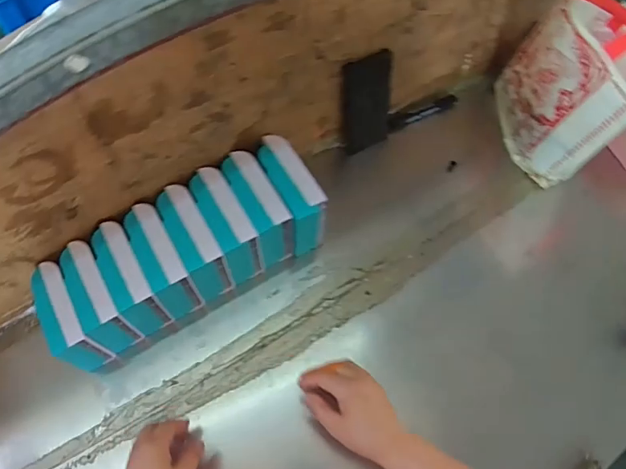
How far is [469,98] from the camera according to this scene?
781 mm

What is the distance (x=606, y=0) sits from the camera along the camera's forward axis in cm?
54.0

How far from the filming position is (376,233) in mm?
680

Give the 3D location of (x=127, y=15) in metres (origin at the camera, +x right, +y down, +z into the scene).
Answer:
(-0.139, -0.182, 0.348)

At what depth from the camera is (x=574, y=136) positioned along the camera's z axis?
61.6cm

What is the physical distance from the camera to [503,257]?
657 mm

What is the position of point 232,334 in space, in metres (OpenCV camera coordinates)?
(-0.100, 0.124, 0.598)

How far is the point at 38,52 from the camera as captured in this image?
332mm

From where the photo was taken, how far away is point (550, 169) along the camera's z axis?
69.5 cm

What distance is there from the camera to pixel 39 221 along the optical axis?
0.484 m

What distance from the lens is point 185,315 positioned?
609mm
